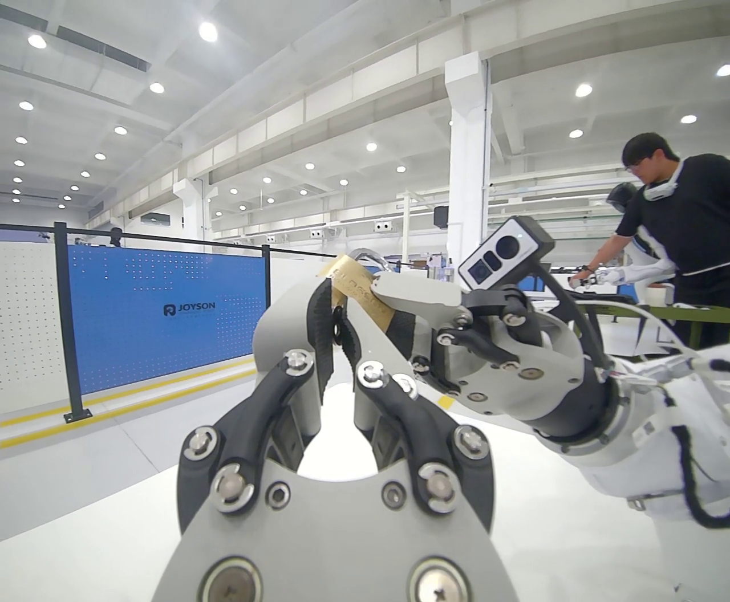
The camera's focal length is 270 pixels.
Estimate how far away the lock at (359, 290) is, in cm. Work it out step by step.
True size ≈ 3.9 cm
Endpoints: (325, 273), (387, 304)
Size in pixels = sqrt((387 - 325)^2 + (304 - 273)^2) = 69 px
Distance = focal length * true size / size in pixels = 270 * 3.9 / 69 = 15.3 cm
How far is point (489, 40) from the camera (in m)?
2.761
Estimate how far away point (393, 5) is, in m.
2.953
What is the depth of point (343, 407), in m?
0.606
